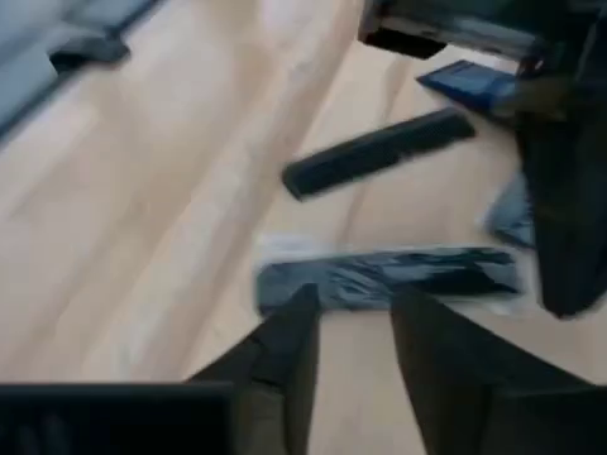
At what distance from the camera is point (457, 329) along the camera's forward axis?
0.077 m

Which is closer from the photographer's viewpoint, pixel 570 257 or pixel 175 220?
pixel 570 257

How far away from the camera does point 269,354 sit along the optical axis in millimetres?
68

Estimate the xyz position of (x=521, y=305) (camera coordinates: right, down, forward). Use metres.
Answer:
(0.100, 0.036, 0.184)

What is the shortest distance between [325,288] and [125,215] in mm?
113

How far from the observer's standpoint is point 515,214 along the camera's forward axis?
21.1 cm

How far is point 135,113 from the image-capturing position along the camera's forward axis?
265 mm

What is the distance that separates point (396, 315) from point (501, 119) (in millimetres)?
208

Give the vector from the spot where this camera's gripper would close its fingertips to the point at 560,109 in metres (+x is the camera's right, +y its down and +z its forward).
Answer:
(0.059, -0.052, 0.003)

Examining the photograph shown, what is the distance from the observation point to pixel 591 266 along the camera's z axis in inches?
5.11

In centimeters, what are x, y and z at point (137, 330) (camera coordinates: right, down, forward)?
(-7.3, 4.5, 18.1)

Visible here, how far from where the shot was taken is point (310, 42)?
0.313 metres

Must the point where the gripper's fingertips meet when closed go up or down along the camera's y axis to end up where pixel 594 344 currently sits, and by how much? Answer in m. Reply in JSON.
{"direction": "down", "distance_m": 0.032}

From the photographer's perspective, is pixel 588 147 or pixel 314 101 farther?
pixel 314 101

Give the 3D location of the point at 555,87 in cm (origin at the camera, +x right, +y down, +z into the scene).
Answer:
(7.0, -3.9, 11.1)

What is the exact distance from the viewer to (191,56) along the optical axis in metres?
0.302

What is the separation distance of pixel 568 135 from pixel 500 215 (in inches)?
4.10

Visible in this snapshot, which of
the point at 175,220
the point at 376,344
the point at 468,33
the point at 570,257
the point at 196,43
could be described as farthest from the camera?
the point at 196,43

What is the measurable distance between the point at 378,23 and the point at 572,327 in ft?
0.517

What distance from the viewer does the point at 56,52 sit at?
30.7 centimetres

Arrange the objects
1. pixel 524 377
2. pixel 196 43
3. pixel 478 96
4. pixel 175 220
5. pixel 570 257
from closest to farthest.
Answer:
1. pixel 524 377
2. pixel 570 257
3. pixel 175 220
4. pixel 478 96
5. pixel 196 43

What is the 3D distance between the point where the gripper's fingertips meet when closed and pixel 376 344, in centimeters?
7.6

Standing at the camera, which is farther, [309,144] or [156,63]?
[156,63]

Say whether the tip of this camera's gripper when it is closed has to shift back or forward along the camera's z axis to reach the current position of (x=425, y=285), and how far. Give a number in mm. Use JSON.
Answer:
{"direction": "forward", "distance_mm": 74}

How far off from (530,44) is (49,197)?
0.233m

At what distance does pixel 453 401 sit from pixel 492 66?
0.940 feet

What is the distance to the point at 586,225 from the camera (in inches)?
4.94
